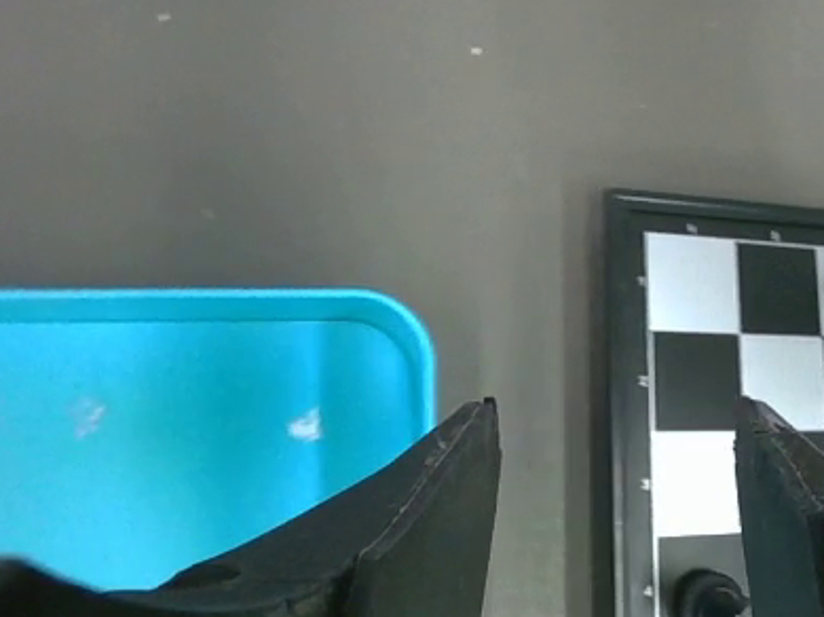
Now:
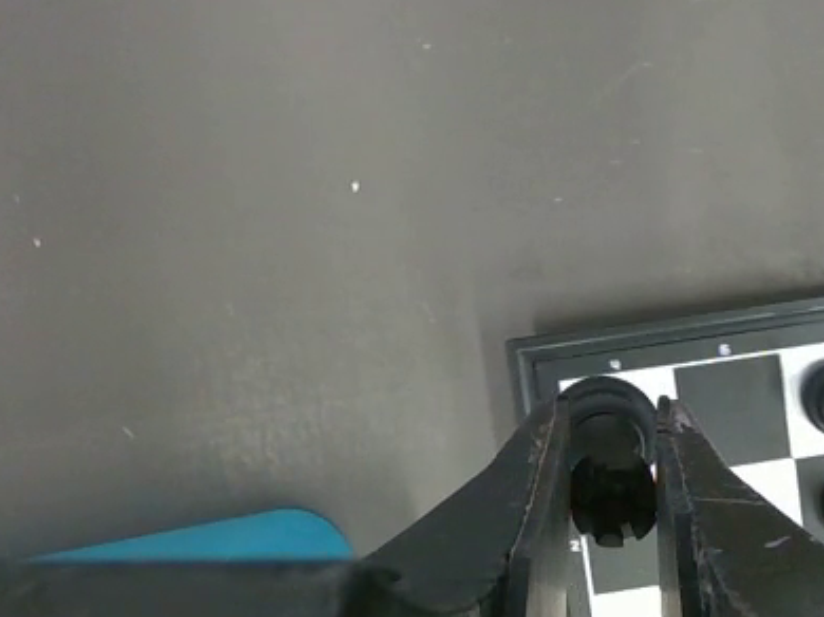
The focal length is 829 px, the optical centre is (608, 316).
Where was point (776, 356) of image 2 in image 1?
[812, 250]
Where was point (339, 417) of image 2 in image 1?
[424, 243]
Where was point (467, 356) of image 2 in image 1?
[550, 214]
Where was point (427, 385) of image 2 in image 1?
[511, 231]
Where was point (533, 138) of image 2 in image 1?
[626, 54]
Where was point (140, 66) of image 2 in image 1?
out of view
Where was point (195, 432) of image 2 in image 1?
[278, 227]
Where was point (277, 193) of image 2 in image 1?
[406, 37]
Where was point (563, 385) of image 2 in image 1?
[647, 235]
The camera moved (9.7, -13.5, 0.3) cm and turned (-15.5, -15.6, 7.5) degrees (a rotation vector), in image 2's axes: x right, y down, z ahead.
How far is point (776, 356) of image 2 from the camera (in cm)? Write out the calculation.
Same point in image 1: (812, 250)
Lens distortion: small
Without the rotation = (812, 250) rotated by (15.5, 15.6, -7.5) degrees = (1072, -59)
Shift in y = -59 - 356 = -415 px
Pixels from centre = -59 - 316 = -375 px
Depth = (focal length * move down - pixels from centre * move ahead) / shift = (829 * (-13.5) - (-375) * 0.3) / (-415) = (-11191.5 - (-112.5)) / (-415) = -11079 / (-415) = 26.7 cm
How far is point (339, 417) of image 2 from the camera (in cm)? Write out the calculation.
Same point in image 1: (424, 243)
Lens distortion: small
Without the rotation = (424, 243) rotated by (15.5, 15.6, -7.5) degrees = (626, 21)
Shift in y = 21 - 417 = -396 px
Pixels from centre = 21 - 316 = -295 px
Depth = (focal length * move down - pixels from centre * move ahead) / shift = (829 * (-13.5) - (-295) * 0.3) / (-396) = (-11191.5 - (-88.5)) / (-396) = -11103 / (-396) = 28.0 cm
